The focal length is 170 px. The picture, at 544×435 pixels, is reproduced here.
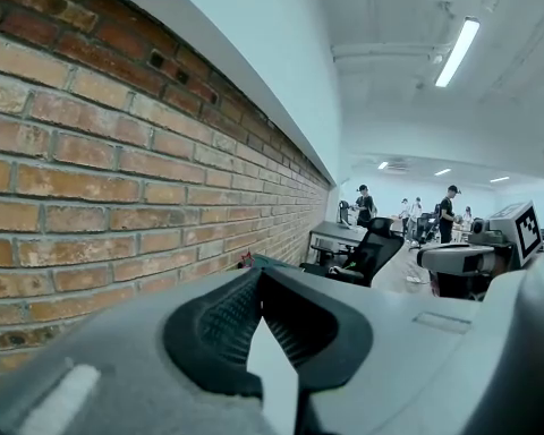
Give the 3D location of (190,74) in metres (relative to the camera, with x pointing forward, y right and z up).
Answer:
(0.304, -0.198, 0.351)

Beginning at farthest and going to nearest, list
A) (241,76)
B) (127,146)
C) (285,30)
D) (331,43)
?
(331,43), (285,30), (241,76), (127,146)

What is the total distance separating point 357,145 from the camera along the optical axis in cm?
262.3

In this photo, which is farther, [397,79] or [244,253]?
[397,79]

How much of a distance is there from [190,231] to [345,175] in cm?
293.0

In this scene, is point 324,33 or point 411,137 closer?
point 324,33

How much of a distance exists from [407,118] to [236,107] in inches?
128.29

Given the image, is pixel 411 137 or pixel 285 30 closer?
pixel 285 30

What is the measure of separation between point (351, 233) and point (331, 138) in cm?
120.4

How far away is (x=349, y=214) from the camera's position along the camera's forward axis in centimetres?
368.4

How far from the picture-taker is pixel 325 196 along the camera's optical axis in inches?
106.15

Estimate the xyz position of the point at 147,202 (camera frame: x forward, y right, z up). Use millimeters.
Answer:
(313, -264, 25)

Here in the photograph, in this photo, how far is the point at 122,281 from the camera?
289 millimetres

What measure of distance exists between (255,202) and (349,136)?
8.899 ft

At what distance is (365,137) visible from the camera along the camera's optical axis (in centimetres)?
255.6

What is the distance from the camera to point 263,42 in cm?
31.6

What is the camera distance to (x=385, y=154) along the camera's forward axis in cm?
251.0

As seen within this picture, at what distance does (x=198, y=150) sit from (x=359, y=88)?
3093mm

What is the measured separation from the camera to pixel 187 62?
282 millimetres

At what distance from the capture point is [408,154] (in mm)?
2345

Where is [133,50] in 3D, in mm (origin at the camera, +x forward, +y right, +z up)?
(169, -267, 313)

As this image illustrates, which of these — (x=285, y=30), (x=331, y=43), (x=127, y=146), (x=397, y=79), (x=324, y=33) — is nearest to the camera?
(x=127, y=146)

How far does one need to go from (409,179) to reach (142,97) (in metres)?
5.637
